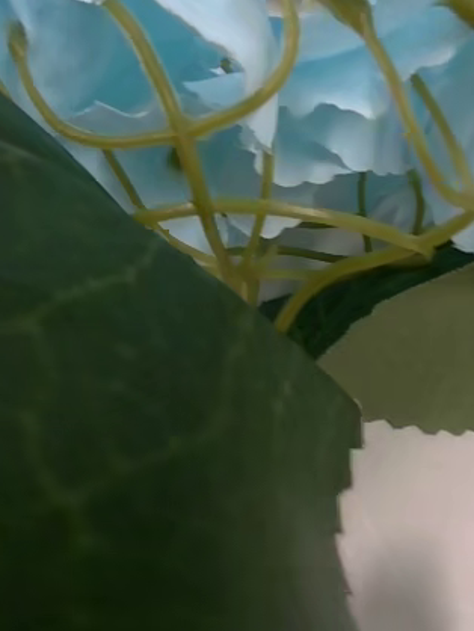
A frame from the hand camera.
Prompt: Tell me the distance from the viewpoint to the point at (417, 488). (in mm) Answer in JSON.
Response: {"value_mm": 130}

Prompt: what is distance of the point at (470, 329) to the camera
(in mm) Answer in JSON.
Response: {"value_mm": 136}

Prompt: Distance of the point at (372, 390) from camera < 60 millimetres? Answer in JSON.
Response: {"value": false}

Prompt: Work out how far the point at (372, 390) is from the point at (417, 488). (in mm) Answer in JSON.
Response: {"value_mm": 24}

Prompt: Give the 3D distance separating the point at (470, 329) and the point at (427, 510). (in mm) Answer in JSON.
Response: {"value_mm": 42}

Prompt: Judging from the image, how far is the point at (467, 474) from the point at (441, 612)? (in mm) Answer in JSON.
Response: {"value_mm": 30}

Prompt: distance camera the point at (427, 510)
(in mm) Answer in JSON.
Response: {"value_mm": 129}

